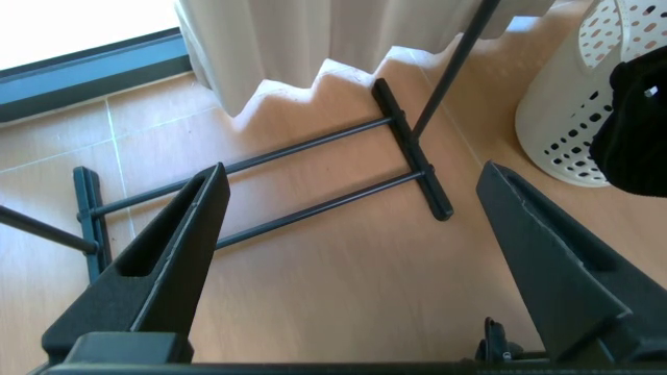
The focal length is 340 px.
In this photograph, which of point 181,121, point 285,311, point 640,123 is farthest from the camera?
point 181,121

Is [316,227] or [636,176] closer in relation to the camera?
[636,176]

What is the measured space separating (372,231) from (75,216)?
0.68m

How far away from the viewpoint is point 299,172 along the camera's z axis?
0.84 metres

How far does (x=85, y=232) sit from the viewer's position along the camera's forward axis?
2.374 ft

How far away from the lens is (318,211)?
796 millimetres

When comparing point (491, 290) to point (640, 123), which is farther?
point (491, 290)

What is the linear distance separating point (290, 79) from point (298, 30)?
0.523 feet

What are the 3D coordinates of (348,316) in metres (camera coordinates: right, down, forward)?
(0.037, 0.277, 0.725)

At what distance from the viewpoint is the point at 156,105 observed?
89.1 centimetres

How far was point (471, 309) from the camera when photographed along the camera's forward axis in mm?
743

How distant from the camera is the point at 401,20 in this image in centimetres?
88.1

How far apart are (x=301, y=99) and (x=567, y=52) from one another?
0.61m

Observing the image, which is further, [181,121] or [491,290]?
[181,121]

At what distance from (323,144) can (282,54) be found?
0.767 ft

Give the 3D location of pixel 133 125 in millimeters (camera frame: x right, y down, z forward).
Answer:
(-503, -154, 866)

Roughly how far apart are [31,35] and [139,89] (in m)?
0.23

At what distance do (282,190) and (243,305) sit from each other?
0.27m

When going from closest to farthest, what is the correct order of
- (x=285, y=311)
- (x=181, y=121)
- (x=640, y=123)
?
(x=640, y=123) < (x=285, y=311) < (x=181, y=121)

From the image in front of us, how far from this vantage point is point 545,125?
30.91 inches

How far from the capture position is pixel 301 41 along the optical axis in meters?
0.74

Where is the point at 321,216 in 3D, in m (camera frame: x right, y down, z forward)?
(-0.023, 0.071, 0.807)

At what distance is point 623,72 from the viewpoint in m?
0.54
